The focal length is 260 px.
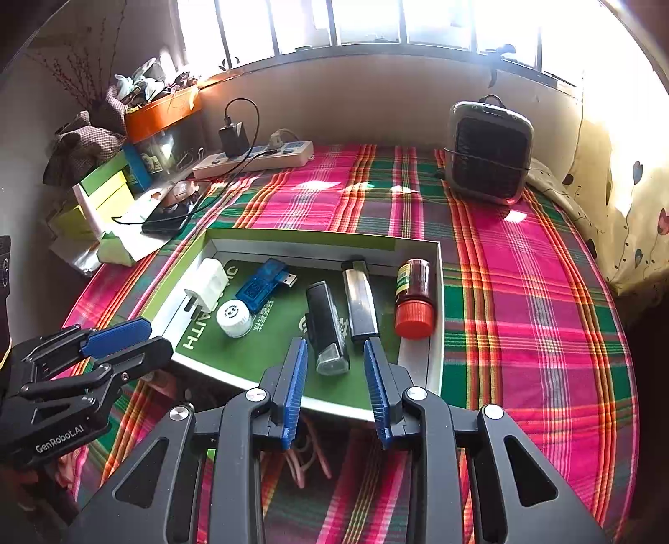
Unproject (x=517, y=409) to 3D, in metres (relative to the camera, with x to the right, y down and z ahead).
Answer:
(0.134, 0.093, 0.133)

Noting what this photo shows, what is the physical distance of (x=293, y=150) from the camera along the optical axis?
0.41 m

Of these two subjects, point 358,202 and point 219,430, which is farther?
point 358,202

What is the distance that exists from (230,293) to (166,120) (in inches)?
20.39

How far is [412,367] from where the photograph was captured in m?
0.17

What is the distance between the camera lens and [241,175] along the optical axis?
1.422 feet

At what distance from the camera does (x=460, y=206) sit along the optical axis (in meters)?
0.29

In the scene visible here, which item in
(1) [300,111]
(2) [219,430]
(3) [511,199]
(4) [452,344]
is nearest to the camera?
(2) [219,430]

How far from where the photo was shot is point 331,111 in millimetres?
465

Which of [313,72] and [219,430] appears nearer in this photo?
[219,430]

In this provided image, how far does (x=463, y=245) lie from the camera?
24.9 centimetres

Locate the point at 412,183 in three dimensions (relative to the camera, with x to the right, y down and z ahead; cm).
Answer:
(11.6, -14.1, 34.4)

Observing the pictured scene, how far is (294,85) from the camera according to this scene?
1.448ft

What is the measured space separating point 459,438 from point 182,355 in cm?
21.6

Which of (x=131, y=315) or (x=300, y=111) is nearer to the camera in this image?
(x=131, y=315)

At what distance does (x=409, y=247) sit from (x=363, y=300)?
6.0cm

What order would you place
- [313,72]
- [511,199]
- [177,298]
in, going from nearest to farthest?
1. [177,298]
2. [511,199]
3. [313,72]

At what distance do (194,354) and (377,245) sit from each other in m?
0.19

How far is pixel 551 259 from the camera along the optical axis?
22.0 cm

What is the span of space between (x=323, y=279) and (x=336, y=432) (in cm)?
13.3

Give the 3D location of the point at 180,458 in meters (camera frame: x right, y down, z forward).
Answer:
(-0.040, 0.047, 0.047)

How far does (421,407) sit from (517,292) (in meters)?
0.20

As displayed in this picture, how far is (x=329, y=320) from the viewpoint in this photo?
0.17m
